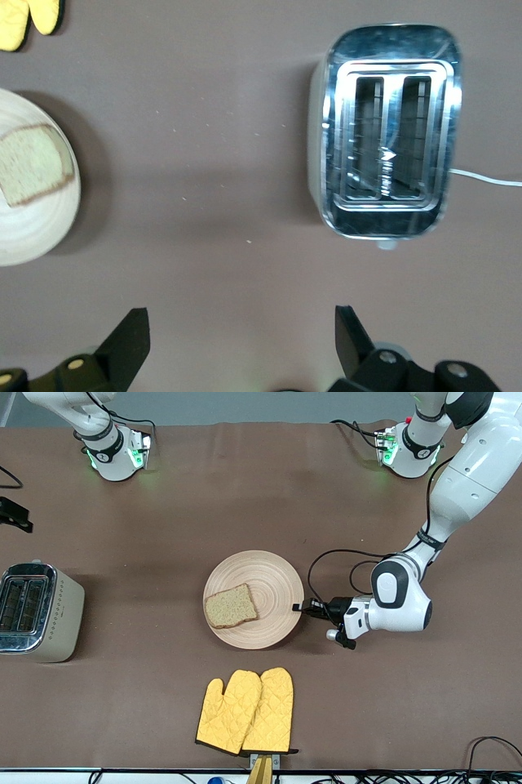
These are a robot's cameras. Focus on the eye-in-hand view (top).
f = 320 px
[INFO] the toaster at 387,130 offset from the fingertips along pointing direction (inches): 8.4
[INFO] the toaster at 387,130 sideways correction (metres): 0.157 right
